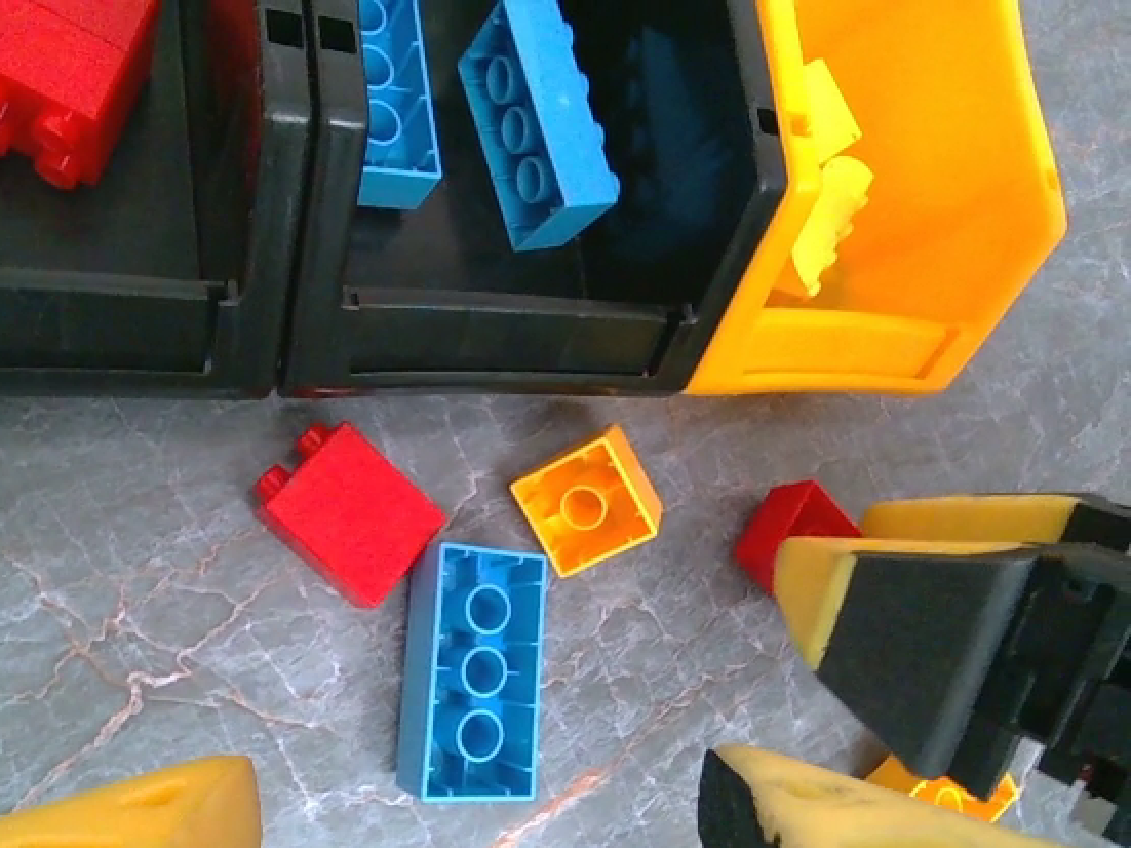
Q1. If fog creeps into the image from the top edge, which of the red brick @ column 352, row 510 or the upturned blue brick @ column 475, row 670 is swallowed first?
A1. the red brick

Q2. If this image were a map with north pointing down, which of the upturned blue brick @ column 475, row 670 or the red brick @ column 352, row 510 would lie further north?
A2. the upturned blue brick

